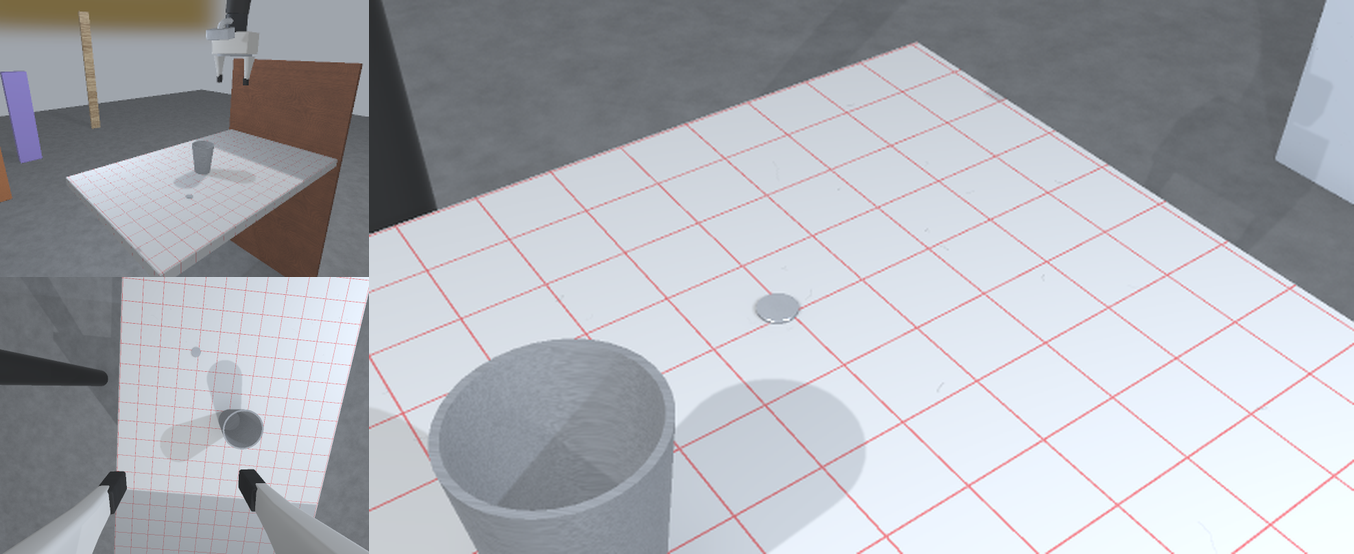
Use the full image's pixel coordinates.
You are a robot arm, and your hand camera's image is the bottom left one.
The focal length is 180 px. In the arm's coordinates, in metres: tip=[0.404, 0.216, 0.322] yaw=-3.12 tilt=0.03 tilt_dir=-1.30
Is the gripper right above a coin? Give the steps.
Coin: pixel (196, 352)
Going straight down, the gripper lands at: (182, 413)
Offset right in the picture ≈ 0.031 m
Offset up in the picture ≈ 0.130 m
Picture right, in the arm's axes = (cos(yaw), sin(yaw)) = (cos(-3.12), sin(-3.12)) = (-1.000, -0.022)
Picture up, in the arm's axes = (-sin(yaw), cos(yaw)) = (0.022, -1.000)
Move = offset right * picture right + offset up * picture up = 0.031 * (-1.000, -0.022) + 0.130 * (0.022, -1.000) = (-0.028, -0.131) m
Target = tip + move = (0.404, 0.216) + (-0.028, -0.131) = (0.376, 0.085) m
Length of the move = sqrt((-0.028)^2 + (-0.131)^2) = 0.134 m
Lined up (within 0.02 m)? 0.134 >= 0.02, so no
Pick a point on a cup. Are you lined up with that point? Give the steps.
Cup: pixel (240, 428)
Going straight down, the gripper lands at: (182, 413)
Offset right in the picture ≈ 0.126 m
Offset up in the picture ≈ -0.030 m
Picture right, in the arm's axes = (cos(yaw), sin(yaw)) = (cos(-3.12), sin(-3.12)) = (-1.000, -0.022)
Picture up, in the arm's axes = (-sin(yaw), cos(yaw)) = (0.022, -1.000)
Move = offset right * picture right + offset up * picture up = 0.126 * (-1.000, -0.022) + (-0.030) * (0.022, -1.000) = (-0.127, 0.027) m
Target = tip + move = (0.404, 0.216) + (-0.127, 0.027) = (0.277, 0.243) m
Length of the move = sqrt((-0.127)^2 + 0.027^2) = 0.130 m
Lined up (within 0.02 m)? 0.130 >= 0.02, so no
